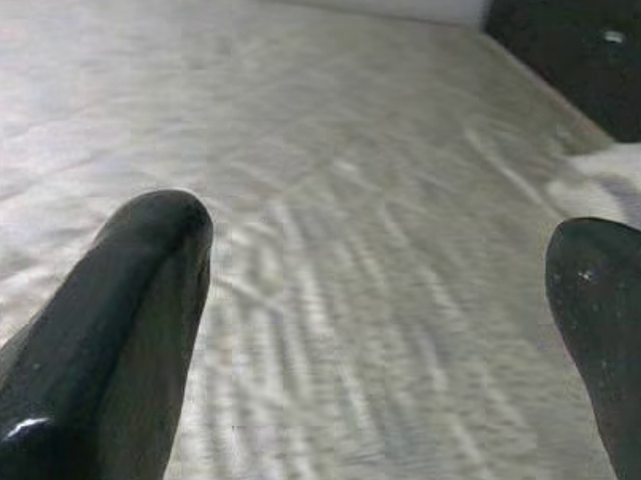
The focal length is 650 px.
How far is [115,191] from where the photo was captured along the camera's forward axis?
0.708 meters

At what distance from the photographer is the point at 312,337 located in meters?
0.603

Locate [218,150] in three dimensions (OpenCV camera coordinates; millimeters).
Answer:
(-129, -115, 823)

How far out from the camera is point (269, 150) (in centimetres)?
85.5

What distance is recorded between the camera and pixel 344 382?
0.570 meters

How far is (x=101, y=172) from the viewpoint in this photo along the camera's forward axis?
2.387ft

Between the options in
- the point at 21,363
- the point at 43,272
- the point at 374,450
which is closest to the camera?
the point at 21,363

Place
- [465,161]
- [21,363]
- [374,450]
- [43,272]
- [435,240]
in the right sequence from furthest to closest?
[465,161], [435,240], [43,272], [374,450], [21,363]

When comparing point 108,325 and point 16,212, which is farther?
point 16,212

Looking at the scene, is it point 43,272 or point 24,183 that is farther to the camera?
point 24,183

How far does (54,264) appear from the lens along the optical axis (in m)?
0.601

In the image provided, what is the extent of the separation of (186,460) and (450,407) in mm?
234

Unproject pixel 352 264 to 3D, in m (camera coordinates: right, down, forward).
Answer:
(0.036, 0.027, 0.705)

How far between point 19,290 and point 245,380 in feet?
0.696

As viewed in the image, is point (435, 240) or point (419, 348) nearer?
point (419, 348)

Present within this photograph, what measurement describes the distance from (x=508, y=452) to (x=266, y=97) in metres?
0.627

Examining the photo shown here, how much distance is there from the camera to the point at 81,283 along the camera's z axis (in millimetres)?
75

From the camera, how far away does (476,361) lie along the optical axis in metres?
0.632

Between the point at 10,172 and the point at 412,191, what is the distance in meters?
0.485

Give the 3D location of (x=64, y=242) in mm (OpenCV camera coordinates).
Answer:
(-244, 2, 627)

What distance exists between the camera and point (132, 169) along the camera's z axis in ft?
2.451

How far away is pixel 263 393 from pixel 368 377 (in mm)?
98

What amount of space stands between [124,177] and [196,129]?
15.2 centimetres
